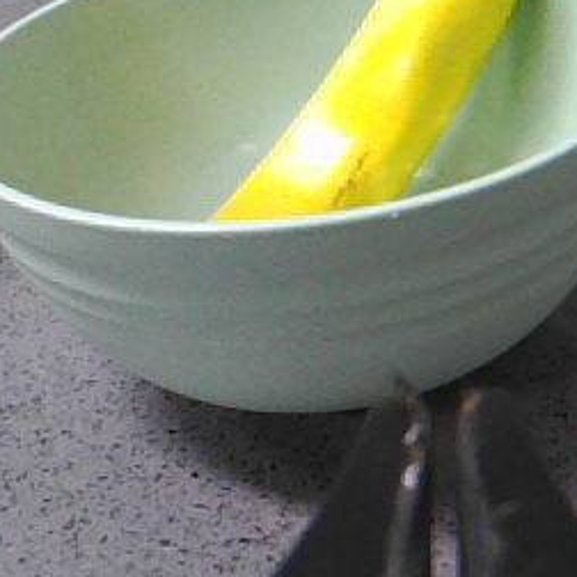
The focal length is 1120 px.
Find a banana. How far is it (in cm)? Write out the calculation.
Position in the image: (390, 95)
Endpoints: (352, 39), (453, 113)
Span in the image = √((453 - 352)² + (113 - 39)²) = 125 px
Real span ≈ 4.0 cm
Depth = focal length · real span / span in the image = 1120 · 4.0 / 125 = 35.8 cm
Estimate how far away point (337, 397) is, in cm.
27.3
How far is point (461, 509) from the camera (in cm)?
8.8
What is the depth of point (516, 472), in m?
0.094
